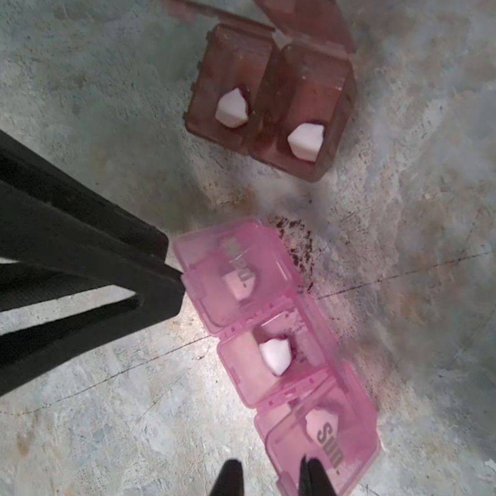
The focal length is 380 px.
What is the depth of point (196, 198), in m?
0.17
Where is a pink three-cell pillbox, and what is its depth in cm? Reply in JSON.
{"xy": [314, 407], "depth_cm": 14.9}
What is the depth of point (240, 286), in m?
0.15
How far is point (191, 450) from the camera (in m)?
0.17
